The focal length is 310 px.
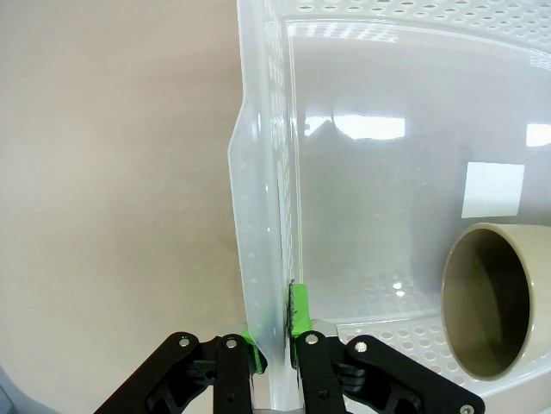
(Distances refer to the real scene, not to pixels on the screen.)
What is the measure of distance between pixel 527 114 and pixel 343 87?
12.4 cm

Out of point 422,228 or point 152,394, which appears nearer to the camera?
point 152,394

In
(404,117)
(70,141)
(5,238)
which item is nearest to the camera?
(404,117)

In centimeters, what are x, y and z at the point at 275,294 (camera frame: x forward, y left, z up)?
(10.6, 0.0, -2.9)

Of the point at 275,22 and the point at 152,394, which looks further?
the point at 275,22

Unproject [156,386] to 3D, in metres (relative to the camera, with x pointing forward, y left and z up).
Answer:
(0.077, 0.035, -0.051)

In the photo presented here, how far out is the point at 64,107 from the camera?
0.177 metres

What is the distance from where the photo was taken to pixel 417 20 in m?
0.134

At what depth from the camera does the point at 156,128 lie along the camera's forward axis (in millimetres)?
177

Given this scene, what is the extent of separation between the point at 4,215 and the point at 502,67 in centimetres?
40.9

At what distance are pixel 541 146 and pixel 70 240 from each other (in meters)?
0.353

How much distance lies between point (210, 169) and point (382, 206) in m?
0.103

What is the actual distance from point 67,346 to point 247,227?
11.80 inches

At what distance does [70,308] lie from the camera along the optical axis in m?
0.237

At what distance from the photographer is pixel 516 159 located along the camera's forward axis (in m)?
0.156

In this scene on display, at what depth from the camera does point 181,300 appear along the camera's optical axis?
8.50 inches

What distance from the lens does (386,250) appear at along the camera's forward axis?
0.178m

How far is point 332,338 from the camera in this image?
0.103 metres

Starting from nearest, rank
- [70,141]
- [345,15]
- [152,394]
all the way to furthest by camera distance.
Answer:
[152,394]
[345,15]
[70,141]

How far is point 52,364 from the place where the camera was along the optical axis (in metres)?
0.277

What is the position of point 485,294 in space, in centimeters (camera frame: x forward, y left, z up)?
(16.8, -13.8, -5.5)

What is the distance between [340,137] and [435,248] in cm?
9.1

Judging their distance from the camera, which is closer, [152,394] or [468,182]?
[152,394]
